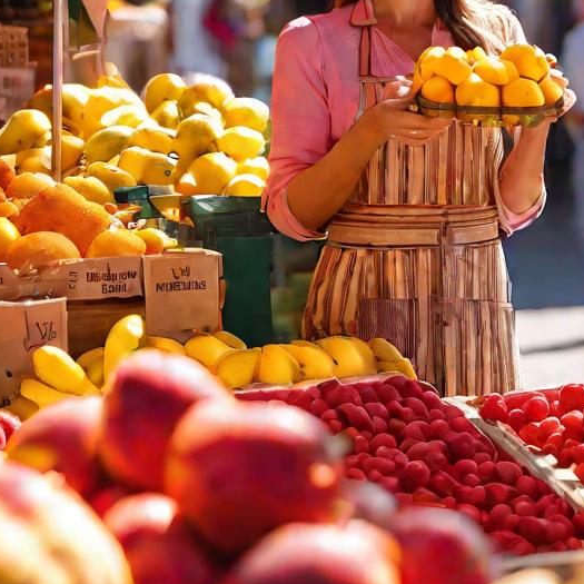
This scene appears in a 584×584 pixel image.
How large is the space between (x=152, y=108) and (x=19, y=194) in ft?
5.96

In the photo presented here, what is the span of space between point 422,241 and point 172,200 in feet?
2.85

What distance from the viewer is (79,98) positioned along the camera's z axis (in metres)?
5.55

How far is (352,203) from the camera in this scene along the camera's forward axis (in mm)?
3788

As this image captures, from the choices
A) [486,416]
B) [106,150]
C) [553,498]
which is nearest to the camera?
[553,498]

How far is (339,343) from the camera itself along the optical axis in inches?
143

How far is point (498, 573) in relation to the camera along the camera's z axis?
1.50 metres

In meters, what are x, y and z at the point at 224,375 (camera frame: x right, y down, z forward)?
(-0.16, 0.20, 3.41)

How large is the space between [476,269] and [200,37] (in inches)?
505

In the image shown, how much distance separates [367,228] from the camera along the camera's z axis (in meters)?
3.76

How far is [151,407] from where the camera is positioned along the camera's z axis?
1594 millimetres

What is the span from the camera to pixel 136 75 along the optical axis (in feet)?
51.6

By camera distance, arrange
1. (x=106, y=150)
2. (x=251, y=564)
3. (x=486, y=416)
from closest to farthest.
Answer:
(x=251, y=564)
(x=486, y=416)
(x=106, y=150)

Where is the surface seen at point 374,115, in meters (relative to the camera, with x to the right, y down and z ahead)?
(0.20, -0.44, 3.46)

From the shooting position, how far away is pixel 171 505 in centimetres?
153

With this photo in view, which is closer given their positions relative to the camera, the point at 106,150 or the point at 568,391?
the point at 568,391

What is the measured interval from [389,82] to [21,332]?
1.15 meters

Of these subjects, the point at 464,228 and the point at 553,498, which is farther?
the point at 464,228

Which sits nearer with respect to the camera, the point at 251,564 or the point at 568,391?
the point at 251,564

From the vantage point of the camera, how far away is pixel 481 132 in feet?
12.2

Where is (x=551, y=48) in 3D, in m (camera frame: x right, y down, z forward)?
(3.69, -3.47, 19.58)

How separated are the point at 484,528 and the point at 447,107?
3.70ft

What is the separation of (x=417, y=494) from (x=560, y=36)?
18270 mm
